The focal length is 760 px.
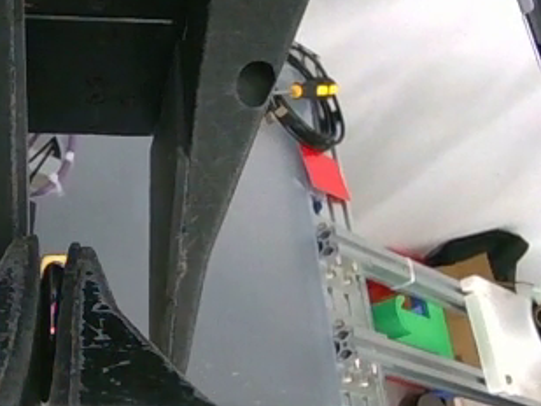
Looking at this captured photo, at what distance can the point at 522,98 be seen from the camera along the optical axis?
1.590 m

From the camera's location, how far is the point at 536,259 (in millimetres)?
2439

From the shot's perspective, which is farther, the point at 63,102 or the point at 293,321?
the point at 293,321

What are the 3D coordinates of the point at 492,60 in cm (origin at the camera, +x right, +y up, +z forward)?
(37.9, 25.5, 145.1)

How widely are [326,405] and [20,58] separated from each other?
70.0 cm

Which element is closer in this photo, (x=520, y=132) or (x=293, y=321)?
(x=293, y=321)

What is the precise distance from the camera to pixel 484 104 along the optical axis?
5.193ft

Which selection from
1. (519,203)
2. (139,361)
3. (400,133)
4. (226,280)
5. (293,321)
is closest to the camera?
(139,361)

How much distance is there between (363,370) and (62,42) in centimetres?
74.2

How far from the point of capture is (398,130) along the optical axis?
161.5 cm

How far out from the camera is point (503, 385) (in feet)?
3.352

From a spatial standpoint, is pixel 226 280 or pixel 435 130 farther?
pixel 435 130

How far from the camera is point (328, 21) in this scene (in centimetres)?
126.3

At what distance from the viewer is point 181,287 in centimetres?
16.3

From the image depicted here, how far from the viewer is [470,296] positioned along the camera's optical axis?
107.2cm

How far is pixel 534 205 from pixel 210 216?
2.023 meters

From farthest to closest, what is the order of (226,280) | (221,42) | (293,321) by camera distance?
(293,321), (226,280), (221,42)

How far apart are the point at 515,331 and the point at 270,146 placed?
15.45 inches

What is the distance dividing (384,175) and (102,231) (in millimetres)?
1209

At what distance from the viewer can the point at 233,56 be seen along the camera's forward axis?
14.9cm

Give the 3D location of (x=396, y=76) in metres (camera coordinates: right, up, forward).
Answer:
(0.215, 0.230, 1.437)

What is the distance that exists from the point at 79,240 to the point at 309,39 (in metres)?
0.767

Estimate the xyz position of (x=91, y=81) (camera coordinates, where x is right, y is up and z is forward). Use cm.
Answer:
(-4.3, 2.9, 17.6)
